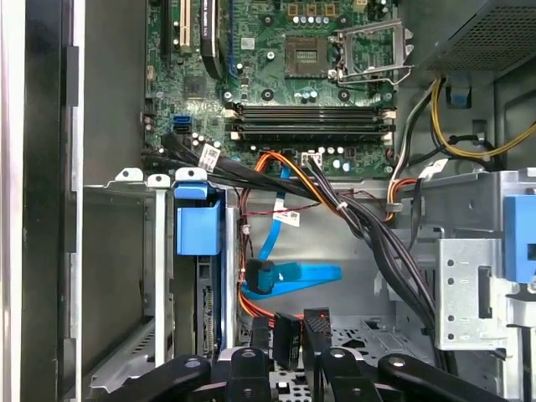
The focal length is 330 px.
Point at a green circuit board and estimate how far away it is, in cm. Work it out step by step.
Position in the image: (263, 27)
Opposite edges: (146, 85), (393, 89)
Span in pixels = √((393 − 146)² + (89 − 85)²) = 247 px
True span ≈ 24.3 cm
Distance from the camera = focal length × true span / span in pixels = 330 × 24.3 / 247 = 32.5 cm
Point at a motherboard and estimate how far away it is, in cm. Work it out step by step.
Position in the image: (243, 81)
Opposite edges: (146, 86), (394, 89)
Span in pixels = √((394 − 146)² + (89 − 86)²) = 248 px
True span ≈ 24.4 cm
Distance from the camera = focal length × true span / span in pixels = 330 × 24.4 / 248 = 32.5 cm
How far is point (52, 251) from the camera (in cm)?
16.6
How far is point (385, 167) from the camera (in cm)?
32.5
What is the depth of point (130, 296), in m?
0.290
